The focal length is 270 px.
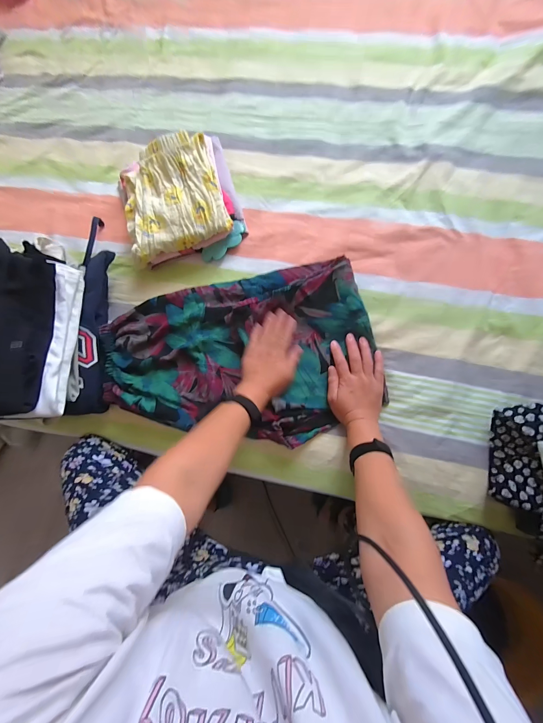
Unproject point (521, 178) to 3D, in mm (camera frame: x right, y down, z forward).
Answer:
(488, -359, 532)

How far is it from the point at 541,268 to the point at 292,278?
0.46 metres

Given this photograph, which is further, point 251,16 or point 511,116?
point 251,16

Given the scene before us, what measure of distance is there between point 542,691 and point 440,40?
67.94 inches

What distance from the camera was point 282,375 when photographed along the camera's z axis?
1.715 ft

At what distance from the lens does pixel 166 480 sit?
0.30 m

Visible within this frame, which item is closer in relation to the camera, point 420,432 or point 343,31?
point 420,432

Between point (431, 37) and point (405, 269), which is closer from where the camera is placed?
point (405, 269)

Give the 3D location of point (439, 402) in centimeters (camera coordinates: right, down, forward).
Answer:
(30.8, 7.5, 50.0)

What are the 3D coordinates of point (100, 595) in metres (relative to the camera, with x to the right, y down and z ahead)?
(-0.114, 0.156, 0.181)

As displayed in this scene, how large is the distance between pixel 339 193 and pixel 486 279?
33.6cm

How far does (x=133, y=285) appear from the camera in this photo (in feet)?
1.95

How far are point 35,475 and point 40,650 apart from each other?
4.546 ft

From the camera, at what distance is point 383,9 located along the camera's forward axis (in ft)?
2.03

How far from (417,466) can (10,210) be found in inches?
43.24

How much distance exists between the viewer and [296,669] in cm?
21.4

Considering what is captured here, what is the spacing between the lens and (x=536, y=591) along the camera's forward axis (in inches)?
33.06

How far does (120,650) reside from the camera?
179mm

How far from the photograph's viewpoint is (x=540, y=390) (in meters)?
0.48

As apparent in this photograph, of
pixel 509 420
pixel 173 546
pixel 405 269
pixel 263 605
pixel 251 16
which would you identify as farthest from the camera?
pixel 251 16

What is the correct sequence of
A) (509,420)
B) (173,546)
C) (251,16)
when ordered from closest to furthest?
1. (173,546)
2. (509,420)
3. (251,16)

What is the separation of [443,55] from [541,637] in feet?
5.14

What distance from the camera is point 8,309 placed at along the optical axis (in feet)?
1.48
